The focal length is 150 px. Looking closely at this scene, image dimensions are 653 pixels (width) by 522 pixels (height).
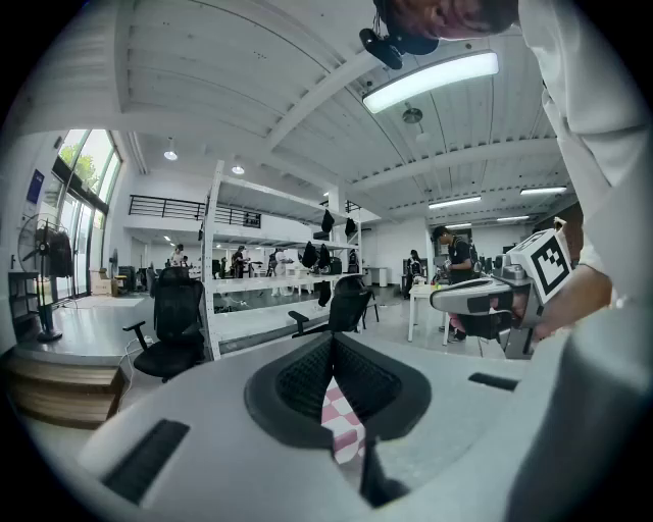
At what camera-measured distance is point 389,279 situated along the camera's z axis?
213.79 inches

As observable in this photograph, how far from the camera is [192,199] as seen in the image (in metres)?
4.328

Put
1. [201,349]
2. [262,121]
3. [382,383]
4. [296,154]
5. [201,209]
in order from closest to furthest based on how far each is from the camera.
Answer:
[382,383]
[201,349]
[262,121]
[296,154]
[201,209]

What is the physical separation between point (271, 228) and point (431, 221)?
6.242 meters

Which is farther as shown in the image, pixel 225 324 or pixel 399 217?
pixel 399 217

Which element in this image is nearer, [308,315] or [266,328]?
[266,328]

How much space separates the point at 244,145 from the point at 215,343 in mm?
2102

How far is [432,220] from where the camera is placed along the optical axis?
5.094 m

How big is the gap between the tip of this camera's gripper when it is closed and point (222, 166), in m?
1.399

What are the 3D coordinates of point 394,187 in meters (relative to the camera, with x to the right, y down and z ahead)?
(1.493, -1.604, 3.134)

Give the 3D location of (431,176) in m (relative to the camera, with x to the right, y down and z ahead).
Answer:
(2.090, -1.651, 2.565)

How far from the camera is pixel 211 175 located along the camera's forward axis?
4653mm

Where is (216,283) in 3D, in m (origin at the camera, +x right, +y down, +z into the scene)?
(-0.863, 0.203, 1.031)

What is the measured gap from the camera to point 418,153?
1.938m

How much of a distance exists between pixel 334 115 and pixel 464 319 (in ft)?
6.976

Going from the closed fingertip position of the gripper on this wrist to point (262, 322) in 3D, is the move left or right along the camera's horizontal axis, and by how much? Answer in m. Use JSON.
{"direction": "left", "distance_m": 0.591}

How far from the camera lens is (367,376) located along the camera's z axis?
0.067 meters

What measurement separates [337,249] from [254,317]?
141.5cm

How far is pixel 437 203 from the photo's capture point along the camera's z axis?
9.838 ft

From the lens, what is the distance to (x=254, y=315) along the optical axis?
1.429m

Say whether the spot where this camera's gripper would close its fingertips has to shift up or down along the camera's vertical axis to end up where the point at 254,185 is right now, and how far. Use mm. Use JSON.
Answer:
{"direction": "up", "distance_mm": 665}

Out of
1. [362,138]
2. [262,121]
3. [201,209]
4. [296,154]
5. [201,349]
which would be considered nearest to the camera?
[201,349]

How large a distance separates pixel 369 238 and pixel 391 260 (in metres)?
1.164

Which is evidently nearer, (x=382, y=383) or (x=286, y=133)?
(x=382, y=383)

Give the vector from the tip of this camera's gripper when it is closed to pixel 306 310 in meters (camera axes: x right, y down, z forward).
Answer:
(-0.260, 0.564, 1.623)

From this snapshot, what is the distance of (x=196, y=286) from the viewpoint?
1.136m

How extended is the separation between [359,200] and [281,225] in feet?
11.503
